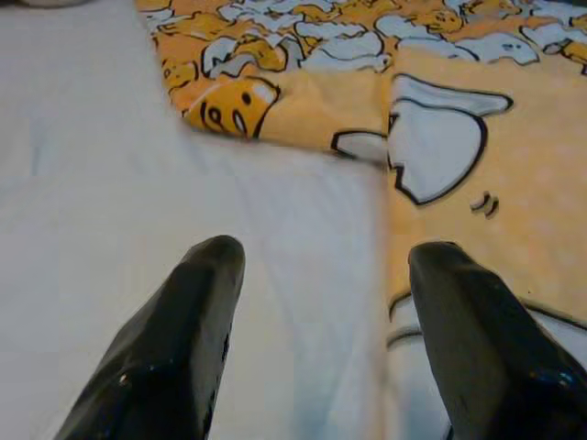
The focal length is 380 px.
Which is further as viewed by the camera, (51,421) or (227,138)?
(227,138)

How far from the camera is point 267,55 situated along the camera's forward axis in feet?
1.811

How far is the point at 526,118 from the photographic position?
1.052 feet

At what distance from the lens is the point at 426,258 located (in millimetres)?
97

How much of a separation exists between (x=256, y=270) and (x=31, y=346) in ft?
0.491

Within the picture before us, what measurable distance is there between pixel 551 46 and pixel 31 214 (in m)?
0.718

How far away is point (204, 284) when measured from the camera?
72 millimetres

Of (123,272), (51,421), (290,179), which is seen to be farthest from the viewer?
(290,179)

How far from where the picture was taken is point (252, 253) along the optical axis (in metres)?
0.287

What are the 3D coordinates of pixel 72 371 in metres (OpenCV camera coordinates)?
(-0.135, 0.090, 0.223)

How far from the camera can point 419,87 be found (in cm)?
36.5

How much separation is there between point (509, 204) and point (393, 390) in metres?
0.164

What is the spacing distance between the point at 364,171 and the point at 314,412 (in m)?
0.207

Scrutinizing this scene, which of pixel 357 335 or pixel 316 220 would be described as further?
pixel 316 220

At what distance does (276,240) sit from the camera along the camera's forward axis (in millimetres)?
295

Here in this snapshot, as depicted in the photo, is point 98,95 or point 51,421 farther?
point 98,95

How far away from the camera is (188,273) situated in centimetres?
7.7

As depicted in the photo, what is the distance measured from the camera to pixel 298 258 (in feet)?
0.918

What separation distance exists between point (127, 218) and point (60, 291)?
3.05 inches

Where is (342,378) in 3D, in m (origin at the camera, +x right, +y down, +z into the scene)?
(0.028, 0.096, 0.229)

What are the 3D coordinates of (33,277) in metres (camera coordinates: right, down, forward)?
(-0.194, 0.041, 0.273)

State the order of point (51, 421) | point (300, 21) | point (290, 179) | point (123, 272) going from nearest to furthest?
point (51, 421) → point (123, 272) → point (290, 179) → point (300, 21)

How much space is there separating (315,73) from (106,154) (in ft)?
0.804
